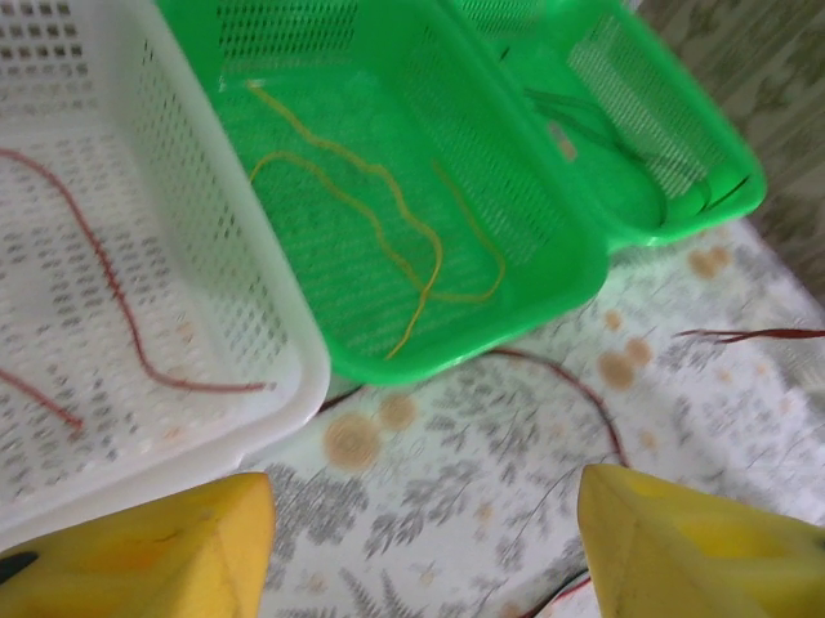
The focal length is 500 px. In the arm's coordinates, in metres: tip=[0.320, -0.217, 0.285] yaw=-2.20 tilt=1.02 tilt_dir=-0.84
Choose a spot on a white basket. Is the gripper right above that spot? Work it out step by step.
White basket: at (290, 374)
Where the gripper would land: (287, 572)
Gap right in the picture ≈ -0.018 m
Gap up in the picture ≈ 0.093 m
Picture right, in the arm's axes = (cos(yaw), sin(yaw)) = (cos(-2.20), sin(-2.20)) = (-0.589, -0.808)
Picture up, in the arm's axes = (-sin(yaw), cos(yaw)) = (0.808, -0.589)
Move = gap right · picture right + gap up · picture up = -0.018 · (-0.589, -0.808) + 0.093 · (0.808, -0.589) = (0.086, -0.040) m
New position = tip + move = (0.320, -0.217) + (0.086, -0.040) = (0.406, -0.257) m
Distance to move = √(0.086² + (-0.040)²) = 0.095 m
Lined up (within 0.02 m)? 0.095 ≥ 0.02, so no
